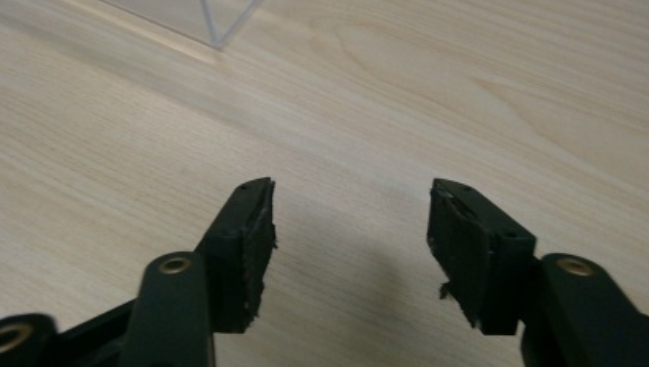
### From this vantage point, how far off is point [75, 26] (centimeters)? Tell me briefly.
The camera depth at point [75, 26] is 15.7 cm.

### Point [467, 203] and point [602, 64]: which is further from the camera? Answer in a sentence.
In this photo, of point [467, 203] and point [602, 64], the more distant one is point [602, 64].

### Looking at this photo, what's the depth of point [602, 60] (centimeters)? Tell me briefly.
Point [602, 60] is at a depth of 17.5 cm.

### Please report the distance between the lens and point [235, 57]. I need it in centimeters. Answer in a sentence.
In this image, the depth of point [235, 57] is roughly 15.7 cm.

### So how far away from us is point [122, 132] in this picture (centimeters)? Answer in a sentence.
Relative to the camera, point [122, 132] sits at a depth of 13.8 cm.

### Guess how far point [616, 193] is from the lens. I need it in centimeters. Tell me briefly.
By my estimate, point [616, 193] is 14.5 cm from the camera.

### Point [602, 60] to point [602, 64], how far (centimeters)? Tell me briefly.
The estimated distance from point [602, 64] to point [602, 60] is 0.2 cm.

